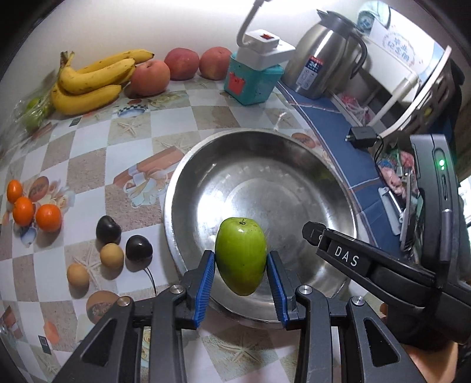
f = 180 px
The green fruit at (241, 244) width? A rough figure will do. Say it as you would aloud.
Three centimetres.
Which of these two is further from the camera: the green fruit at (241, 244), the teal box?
The teal box.
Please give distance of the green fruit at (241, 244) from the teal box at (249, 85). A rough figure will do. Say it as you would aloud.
Twenty-seven centimetres.
